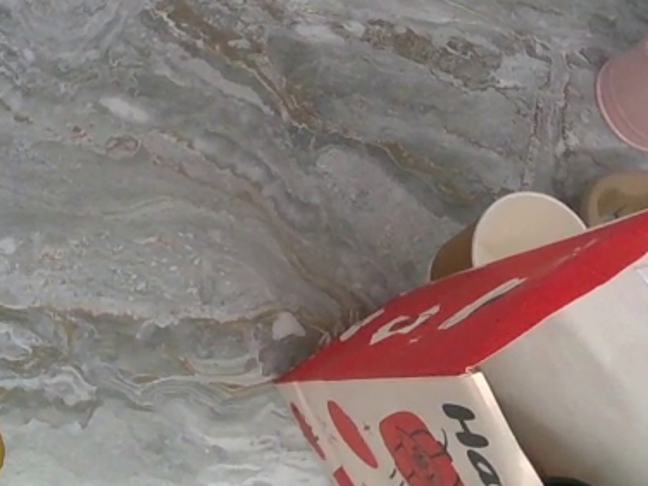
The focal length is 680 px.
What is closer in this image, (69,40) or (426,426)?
(426,426)

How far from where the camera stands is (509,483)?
0.652ft

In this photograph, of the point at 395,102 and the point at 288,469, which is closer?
the point at 288,469

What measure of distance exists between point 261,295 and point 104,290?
9.8 cm

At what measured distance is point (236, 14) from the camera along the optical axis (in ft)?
1.59

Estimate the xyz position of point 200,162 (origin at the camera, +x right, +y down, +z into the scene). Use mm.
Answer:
(-83, -54, 454)

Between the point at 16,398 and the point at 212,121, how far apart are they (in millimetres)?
211

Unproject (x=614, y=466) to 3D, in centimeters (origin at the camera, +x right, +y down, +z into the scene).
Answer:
(15.6, 12.0, 37.4)

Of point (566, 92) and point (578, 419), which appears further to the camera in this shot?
point (566, 92)

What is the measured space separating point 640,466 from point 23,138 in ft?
1.32

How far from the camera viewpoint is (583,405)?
1.209ft

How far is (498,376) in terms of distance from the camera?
423 mm

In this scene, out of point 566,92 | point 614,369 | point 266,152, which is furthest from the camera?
point 566,92

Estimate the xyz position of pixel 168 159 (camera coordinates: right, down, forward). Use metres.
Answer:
(-0.104, -0.056, 0.448)

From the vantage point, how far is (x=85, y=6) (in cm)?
45.2

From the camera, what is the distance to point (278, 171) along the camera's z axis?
1.542 feet

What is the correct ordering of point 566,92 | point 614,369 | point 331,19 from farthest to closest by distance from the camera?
point 566,92, point 331,19, point 614,369

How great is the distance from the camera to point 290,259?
0.46 metres

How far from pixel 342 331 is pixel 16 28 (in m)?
0.29

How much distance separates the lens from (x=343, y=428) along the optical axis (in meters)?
0.34

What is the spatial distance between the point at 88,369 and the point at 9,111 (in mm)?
170

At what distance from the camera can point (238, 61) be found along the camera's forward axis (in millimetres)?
478

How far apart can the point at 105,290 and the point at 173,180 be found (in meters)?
0.08
